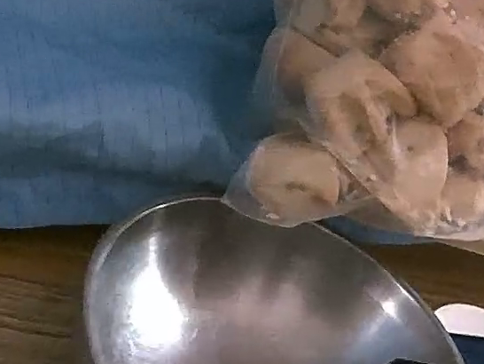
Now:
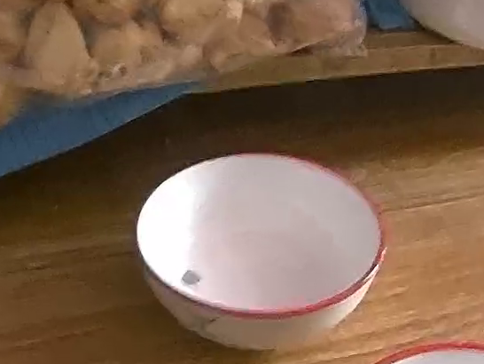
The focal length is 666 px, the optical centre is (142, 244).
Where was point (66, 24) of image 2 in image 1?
[443, 155]
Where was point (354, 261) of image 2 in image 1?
out of view
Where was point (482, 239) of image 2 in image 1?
out of view
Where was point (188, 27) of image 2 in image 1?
out of view
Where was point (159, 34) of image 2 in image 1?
out of view
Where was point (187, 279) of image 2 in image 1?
out of view
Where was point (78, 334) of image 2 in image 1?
out of view
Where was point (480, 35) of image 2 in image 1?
out of view
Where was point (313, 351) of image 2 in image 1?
out of view
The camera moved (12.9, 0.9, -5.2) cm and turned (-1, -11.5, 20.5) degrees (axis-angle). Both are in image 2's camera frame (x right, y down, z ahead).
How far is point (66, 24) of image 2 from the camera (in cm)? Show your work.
Match in image 1: (443, 155)
Lens distortion: too large to triangulate
Depth by eye ≈ 21.0 cm
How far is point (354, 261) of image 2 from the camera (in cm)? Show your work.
Match in image 1: out of view, so can't triangulate
Depth by eye ≈ 23.4 cm
